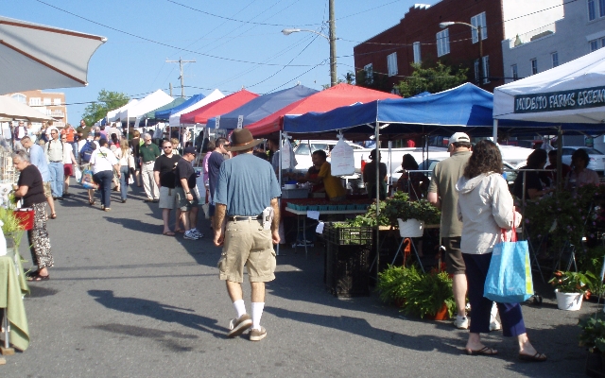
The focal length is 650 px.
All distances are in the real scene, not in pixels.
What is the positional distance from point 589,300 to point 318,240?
5281 mm

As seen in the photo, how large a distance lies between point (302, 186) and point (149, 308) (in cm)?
466

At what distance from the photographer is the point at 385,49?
156 ft

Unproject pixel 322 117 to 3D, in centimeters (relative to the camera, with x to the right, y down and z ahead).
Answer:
(30, -104, 938)

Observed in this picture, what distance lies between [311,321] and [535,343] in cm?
216

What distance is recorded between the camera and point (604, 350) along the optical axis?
15.2ft

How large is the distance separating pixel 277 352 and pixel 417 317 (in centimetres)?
176

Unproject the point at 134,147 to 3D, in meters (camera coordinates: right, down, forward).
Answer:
(-5.54, -1.36, 21.33)

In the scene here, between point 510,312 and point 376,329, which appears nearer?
point 510,312

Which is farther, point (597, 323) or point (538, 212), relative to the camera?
point (538, 212)

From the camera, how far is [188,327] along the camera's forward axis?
6.46 m

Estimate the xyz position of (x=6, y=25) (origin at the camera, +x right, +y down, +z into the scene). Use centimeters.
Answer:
(-278, -153, 605)

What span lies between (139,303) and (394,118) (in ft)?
12.3

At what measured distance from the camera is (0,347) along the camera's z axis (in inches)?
222

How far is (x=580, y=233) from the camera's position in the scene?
7.26 metres

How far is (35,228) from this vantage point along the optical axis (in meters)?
8.55

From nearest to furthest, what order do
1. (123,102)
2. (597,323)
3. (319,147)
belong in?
(597,323) < (319,147) < (123,102)

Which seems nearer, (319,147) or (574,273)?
(574,273)

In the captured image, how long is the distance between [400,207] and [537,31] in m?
34.2

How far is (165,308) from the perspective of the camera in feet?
23.8

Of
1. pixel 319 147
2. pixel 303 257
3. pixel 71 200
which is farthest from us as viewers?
pixel 319 147

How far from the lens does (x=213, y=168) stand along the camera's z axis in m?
10.9

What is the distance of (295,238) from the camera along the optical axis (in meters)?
11.5
